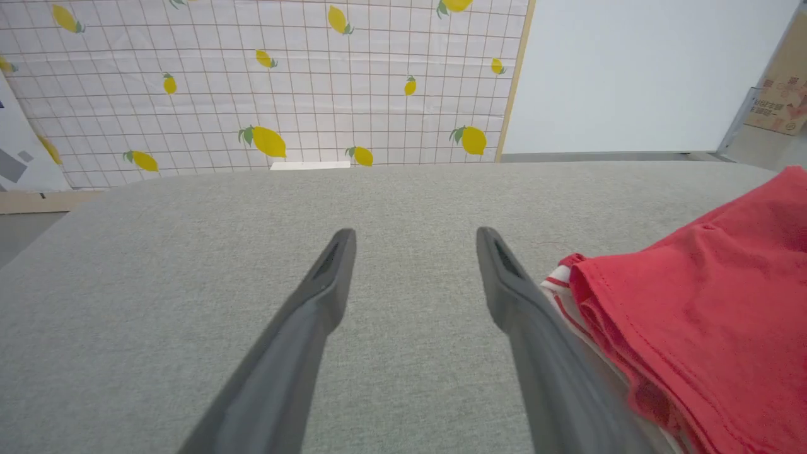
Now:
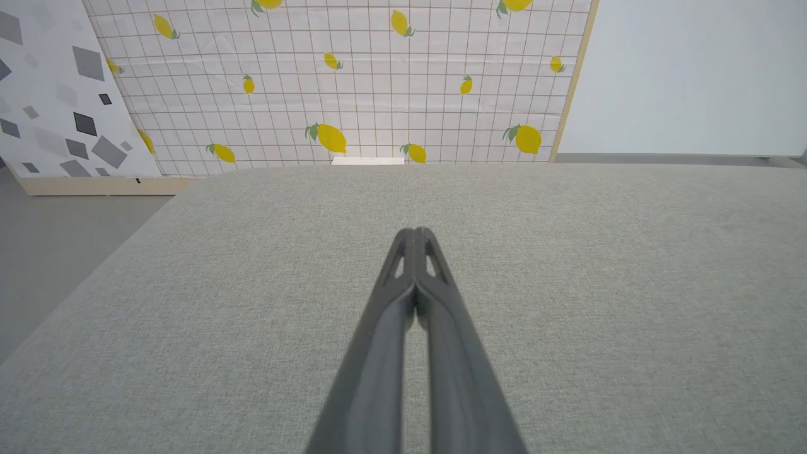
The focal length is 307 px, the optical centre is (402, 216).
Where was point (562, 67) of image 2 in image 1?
[503, 69]
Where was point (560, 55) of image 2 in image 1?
[501, 57]
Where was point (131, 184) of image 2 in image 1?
[34, 200]
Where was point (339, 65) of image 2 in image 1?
[273, 63]
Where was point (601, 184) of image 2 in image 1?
[543, 182]
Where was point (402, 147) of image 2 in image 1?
[347, 150]
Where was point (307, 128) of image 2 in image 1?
[241, 132]
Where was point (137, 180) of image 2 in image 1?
[42, 195]
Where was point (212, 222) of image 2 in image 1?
[102, 244]
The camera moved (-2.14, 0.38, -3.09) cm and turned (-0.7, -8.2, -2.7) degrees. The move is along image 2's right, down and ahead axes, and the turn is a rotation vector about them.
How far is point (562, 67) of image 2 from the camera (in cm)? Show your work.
Same point in image 1: (503, 69)
Lens distortion: small
With the camera's turn undone = (503, 69) rotated by (0.7, 8.2, 2.7) degrees = (563, 61)
Shift in y = 61 - 67 = -6 px, too small to triangulate
Depth ~ 81.2 cm
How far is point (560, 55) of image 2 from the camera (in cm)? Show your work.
Same point in image 1: (501, 57)
Lens distortion: small
With the camera's turn undone = (501, 57) rotated by (0.7, 8.2, 2.7) degrees = (561, 48)
Shift in y = 48 - 55 = -7 px, too small to triangulate
Depth ~ 79.6 cm
